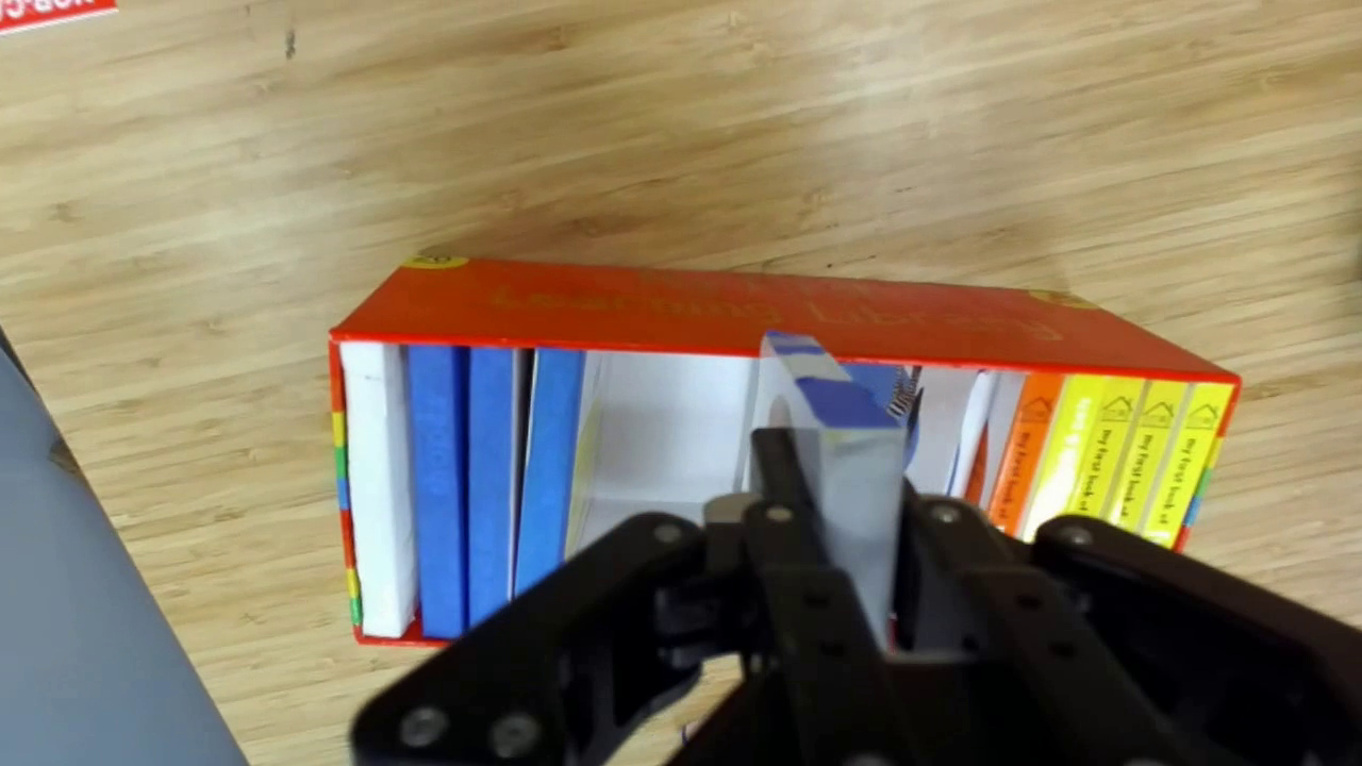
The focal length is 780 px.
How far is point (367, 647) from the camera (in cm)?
36.9
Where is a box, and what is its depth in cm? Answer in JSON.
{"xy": [693, 317], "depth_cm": 24.2}
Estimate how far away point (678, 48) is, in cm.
27.3
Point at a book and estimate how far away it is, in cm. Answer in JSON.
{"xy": [437, 363], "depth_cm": 21.6}
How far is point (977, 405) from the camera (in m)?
0.241
